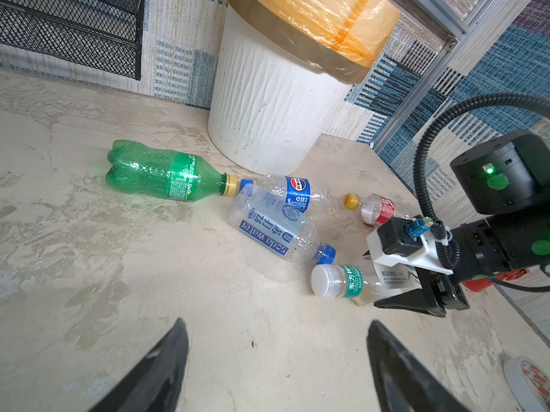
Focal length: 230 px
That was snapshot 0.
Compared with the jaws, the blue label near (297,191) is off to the right.
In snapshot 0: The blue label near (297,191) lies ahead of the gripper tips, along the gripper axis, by 28.0 centimetres.
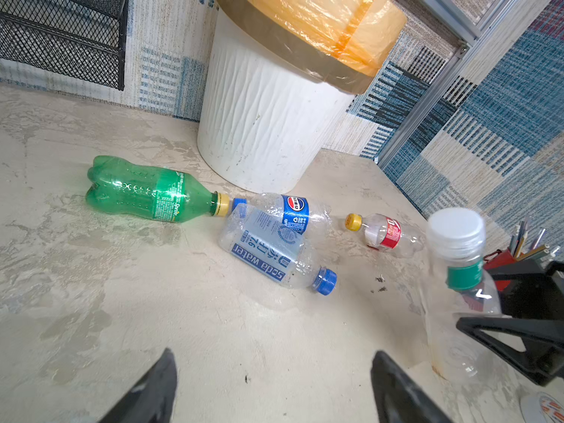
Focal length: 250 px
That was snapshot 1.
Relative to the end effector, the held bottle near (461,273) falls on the right.
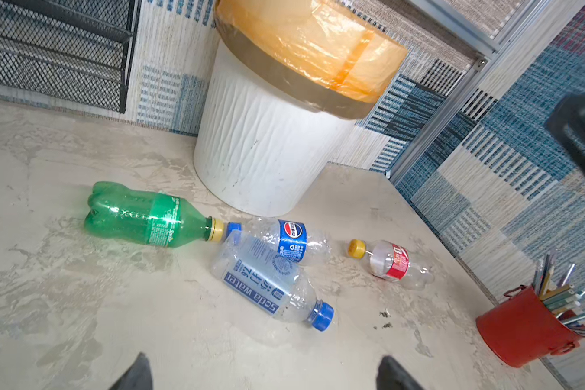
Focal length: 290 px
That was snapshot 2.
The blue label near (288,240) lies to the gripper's right.
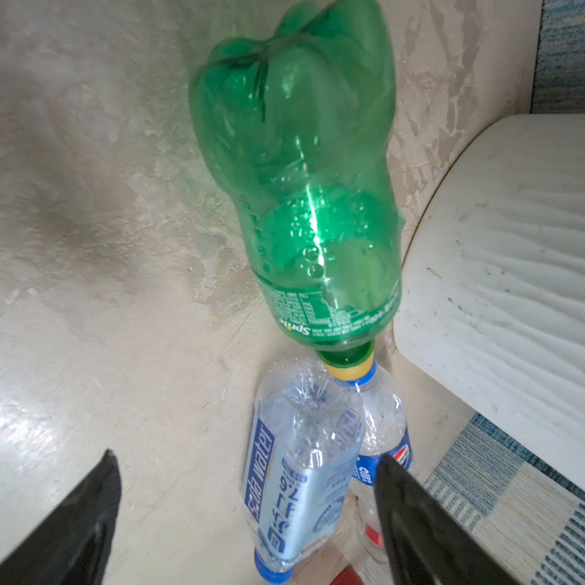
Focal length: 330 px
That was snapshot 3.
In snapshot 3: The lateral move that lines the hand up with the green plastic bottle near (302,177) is 1.7 centimetres right.
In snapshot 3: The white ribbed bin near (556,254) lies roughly 20.2 centimetres from the fingertips.
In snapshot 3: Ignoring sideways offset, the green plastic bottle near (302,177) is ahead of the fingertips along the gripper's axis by 3.2 centimetres.
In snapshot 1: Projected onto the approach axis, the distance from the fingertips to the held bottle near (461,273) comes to 11.4 centimetres.
